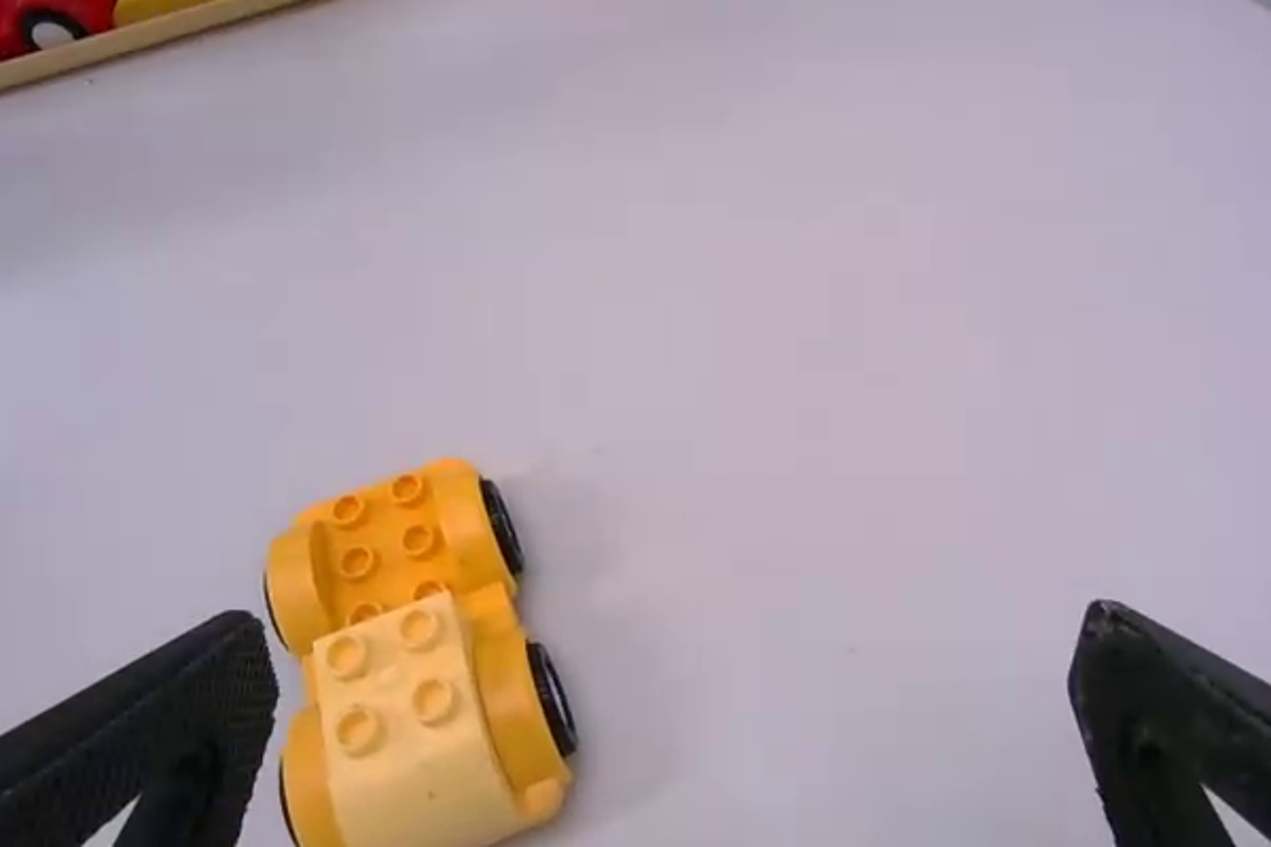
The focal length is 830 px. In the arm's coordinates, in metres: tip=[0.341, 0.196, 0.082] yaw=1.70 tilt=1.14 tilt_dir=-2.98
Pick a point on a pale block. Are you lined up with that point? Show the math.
Pale block: pixel (409, 744)
Where the gripper would land if it went straight down: (708, 836)
Error right in the picture ≈ -0.059 m
Error up in the picture ≈ 0.012 m
Picture right, in the arm's axes = (cos(yaw), sin(yaw)) = (cos(1.70), sin(1.70)) = (-0.129, 0.992)
Picture up, in the arm's axes = (-sin(yaw), cos(yaw)) = (-0.992, -0.129)
Move = error right × picture right + error up × picture up = -0.059 × (-0.129, 0.992) + 0.012 × (-0.992, -0.129) = (-0.004, -0.060) m
Goal = tip + move = (0.341, 0.196) + (-0.004, -0.060) = (0.337, 0.136) m
Length of the move = √((-0.004)² + (-0.060)²) = 0.060 m
Lined up (within 0.02 m)? 0.060 ≥ 0.02, so no
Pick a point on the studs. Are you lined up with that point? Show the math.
Studs: pixel (422, 627)
Where the gripper would land if it went straight down: (708, 836)
Error right in the picture ≈ -0.060 m
Error up in the picture ≈ 0.035 m
Picture right, in the arm's axes = (cos(yaw), sin(yaw)) = (cos(1.70), sin(1.70)) = (-0.129, 0.992)
Picture up, in the arm's axes = (-sin(yaw), cos(yaw)) = (-0.992, -0.129)
Move = error right × picture right + error up × picture up = -0.060 × (-0.129, 0.992) + 0.035 × (-0.992, -0.129) = (-0.027, -0.064) m
Goal = tip + move = (0.341, 0.196) + (-0.027, -0.064) = (0.314, 0.132) m
Length of the move = √((-0.027)² + (-0.064)²) = 0.069 m
Lined up (within 0.02 m)? 0.069 ≥ 0.02, so no
